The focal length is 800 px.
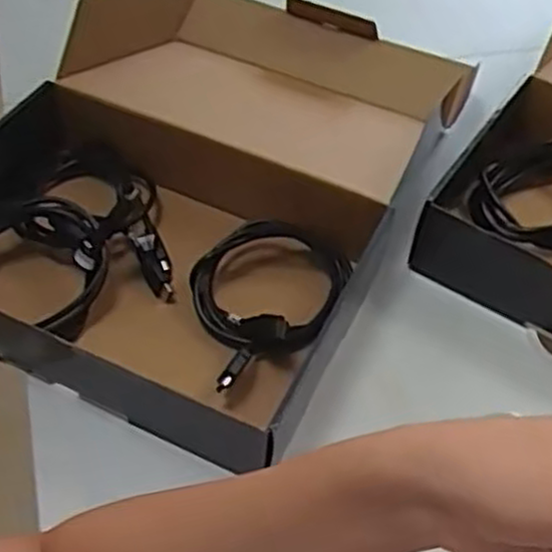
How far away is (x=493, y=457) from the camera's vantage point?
29.0cm

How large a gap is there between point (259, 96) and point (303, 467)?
0.586 metres

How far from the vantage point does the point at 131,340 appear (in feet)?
2.096

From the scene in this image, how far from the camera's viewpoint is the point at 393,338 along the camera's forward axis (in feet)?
2.247

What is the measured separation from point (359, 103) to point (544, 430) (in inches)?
24.14

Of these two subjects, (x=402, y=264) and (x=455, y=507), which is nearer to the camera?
(x=455, y=507)

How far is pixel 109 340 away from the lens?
2.102 ft

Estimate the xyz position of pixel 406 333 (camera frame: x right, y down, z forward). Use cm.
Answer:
(11.2, 4.9, 68.8)

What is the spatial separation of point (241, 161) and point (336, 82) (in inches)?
9.56

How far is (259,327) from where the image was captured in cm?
62.7

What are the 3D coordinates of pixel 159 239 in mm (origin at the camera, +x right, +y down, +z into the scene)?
(-102, -32, 694)

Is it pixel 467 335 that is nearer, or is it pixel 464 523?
pixel 464 523

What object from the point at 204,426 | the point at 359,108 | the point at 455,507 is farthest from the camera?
the point at 359,108

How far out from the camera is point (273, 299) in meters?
0.662

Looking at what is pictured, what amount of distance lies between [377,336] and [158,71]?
388mm

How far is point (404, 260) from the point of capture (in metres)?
0.693

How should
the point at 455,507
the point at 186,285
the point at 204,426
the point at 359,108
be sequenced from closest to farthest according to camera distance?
the point at 455,507 < the point at 204,426 < the point at 186,285 < the point at 359,108

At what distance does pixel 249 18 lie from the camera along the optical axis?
0.894m

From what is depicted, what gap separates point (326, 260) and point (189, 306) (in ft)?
0.421

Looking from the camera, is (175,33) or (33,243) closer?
(33,243)

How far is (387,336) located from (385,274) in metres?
0.055

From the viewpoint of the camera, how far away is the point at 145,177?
74.0cm

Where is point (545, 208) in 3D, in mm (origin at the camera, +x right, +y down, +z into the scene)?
(270, -68, 803)
